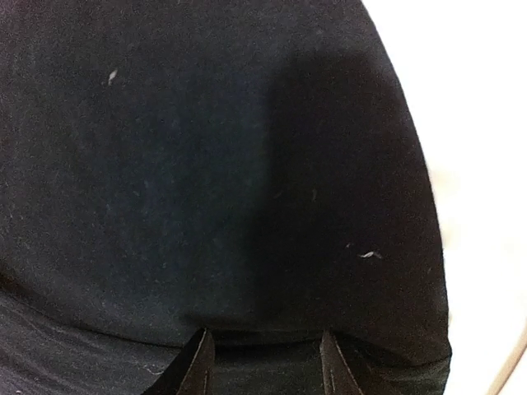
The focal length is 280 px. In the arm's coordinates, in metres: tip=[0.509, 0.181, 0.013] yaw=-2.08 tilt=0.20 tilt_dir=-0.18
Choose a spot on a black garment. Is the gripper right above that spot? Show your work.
Black garment: at (215, 187)
Where the gripper would land: (269, 329)
Offset right in the image: about -0.016 m
Offset up in the image: about 0.055 m
Image right, in the arm's axes = (cos(yaw), sin(yaw)) = (cos(-2.08), sin(-2.08)) = (-0.487, -0.873)
Image up, in the arm's axes = (-sin(yaw), cos(yaw)) = (0.873, -0.487)
Move = offset right * image right + offset up * image up = -0.016 * (-0.487, -0.873) + 0.055 * (0.873, -0.487) = (0.056, -0.013) m
New position = tip + move = (0.509, 0.181) + (0.056, -0.013) = (0.565, 0.168) m
Distance to move = sqrt(0.056^2 + (-0.013)^2) = 0.057 m
Lined up (within 0.02 m)? 0.057 >= 0.02, so no
